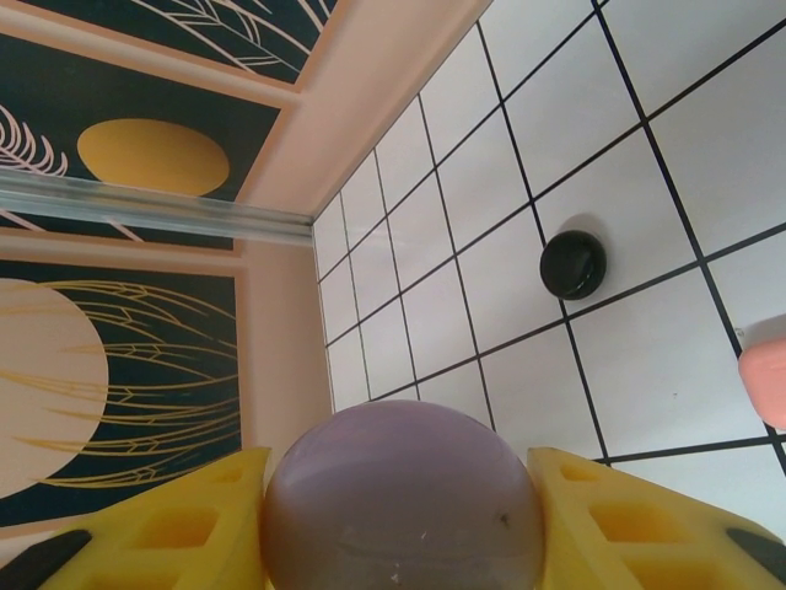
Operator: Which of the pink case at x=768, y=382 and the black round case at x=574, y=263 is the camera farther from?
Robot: black round case
